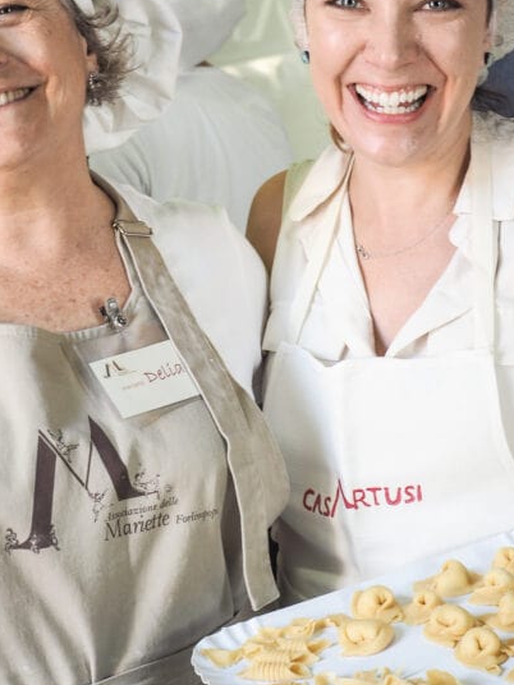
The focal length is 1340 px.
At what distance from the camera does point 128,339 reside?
136 cm

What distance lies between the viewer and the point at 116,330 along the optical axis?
136cm

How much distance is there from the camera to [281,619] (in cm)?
134

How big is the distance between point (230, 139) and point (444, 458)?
3.28 ft

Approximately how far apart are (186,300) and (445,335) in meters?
0.30

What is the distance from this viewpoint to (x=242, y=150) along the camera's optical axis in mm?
2328

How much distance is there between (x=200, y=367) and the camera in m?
1.38

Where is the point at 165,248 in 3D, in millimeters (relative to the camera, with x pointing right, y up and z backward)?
(-101, 104, -1476)

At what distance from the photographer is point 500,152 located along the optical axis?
1584 millimetres

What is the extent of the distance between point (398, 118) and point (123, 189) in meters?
0.32

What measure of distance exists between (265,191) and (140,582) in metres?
0.67

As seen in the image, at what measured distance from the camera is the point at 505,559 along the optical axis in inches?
55.0

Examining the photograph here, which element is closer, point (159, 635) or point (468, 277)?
point (159, 635)

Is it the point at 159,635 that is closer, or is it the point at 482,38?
the point at 159,635

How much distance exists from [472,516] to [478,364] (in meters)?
0.17

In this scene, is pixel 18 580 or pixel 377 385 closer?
pixel 18 580

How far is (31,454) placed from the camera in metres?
1.23

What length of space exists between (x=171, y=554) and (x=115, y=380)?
0.58 feet

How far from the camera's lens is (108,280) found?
4.59 feet

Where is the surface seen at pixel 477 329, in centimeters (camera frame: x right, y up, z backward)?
(24, 1, -149)

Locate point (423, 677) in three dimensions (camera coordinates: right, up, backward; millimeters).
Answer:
(154, -310, -1247)
